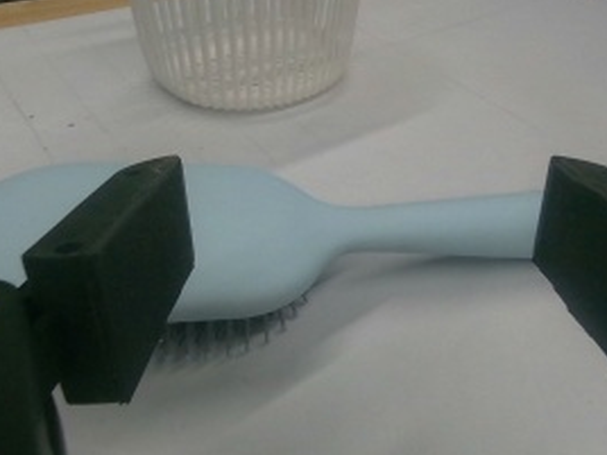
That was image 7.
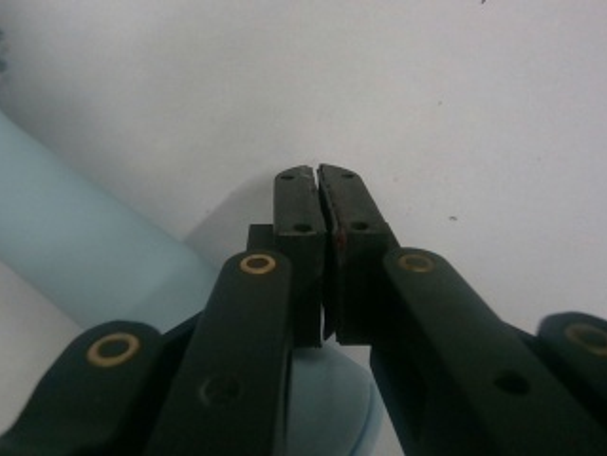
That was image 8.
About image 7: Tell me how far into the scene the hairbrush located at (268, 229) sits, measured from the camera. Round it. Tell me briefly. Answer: Its depth is about 17 cm.
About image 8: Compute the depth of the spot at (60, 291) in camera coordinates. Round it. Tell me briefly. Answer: Depth: 9 cm.
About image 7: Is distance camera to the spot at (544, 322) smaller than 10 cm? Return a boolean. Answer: False
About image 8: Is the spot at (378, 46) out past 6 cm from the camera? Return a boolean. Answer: True
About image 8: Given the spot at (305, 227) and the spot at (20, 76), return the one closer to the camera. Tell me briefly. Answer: The spot at (305, 227), by the look of it.
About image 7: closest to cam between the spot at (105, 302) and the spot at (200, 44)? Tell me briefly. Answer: The spot at (105, 302) is nearer.
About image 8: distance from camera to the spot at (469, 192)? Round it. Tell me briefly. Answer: The depth is 12 cm.
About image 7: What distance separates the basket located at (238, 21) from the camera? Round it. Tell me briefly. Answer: The depth is 24 cm.
